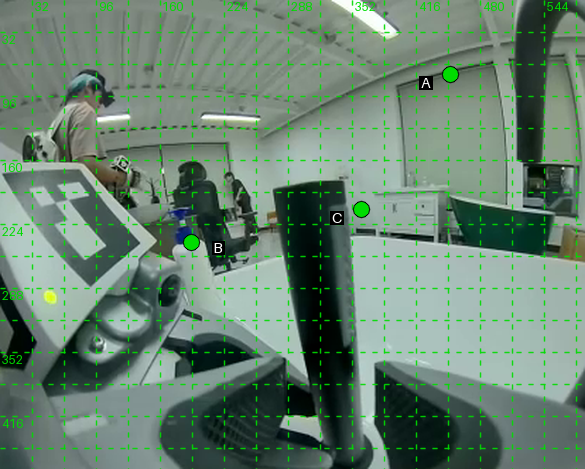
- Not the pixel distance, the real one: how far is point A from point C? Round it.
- 2.8 m
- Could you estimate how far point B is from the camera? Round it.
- 0.3 m
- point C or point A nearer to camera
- point A
